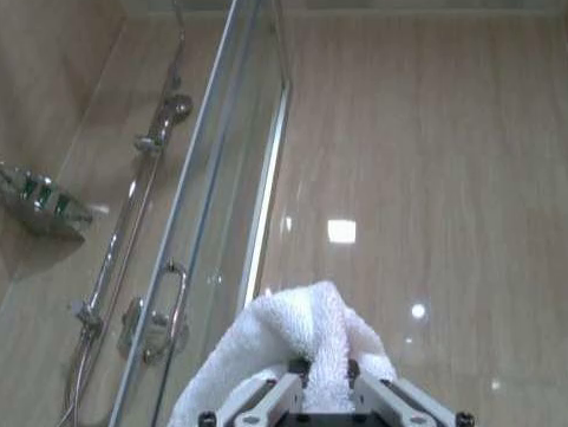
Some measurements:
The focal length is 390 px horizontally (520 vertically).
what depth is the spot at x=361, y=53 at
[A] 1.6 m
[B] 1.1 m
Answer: [A] 1.6 m
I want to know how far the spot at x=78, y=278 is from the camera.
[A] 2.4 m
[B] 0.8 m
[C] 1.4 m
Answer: [C] 1.4 m
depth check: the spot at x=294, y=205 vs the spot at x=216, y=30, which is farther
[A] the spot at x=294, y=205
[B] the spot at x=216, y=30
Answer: [B] the spot at x=216, y=30
